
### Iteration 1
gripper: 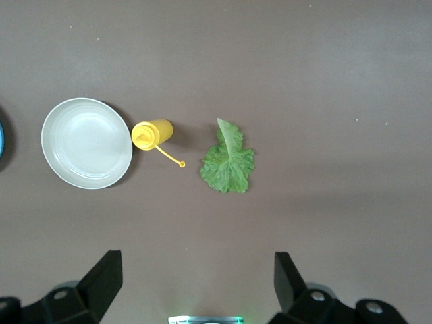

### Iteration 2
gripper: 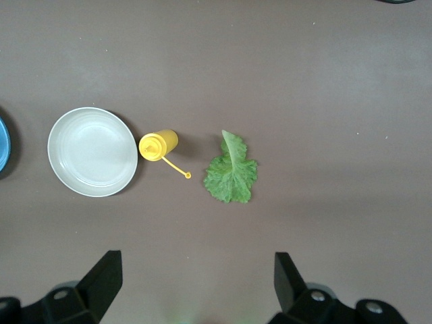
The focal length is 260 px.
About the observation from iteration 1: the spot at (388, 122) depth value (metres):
0.554
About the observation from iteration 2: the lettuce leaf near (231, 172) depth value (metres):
0.571
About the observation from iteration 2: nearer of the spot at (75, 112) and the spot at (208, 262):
spot at (75, 112)
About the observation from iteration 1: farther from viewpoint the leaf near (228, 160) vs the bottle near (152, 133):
leaf
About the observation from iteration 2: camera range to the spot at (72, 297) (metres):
0.106
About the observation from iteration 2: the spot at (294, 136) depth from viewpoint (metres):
0.573
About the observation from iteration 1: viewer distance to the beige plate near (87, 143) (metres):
0.575
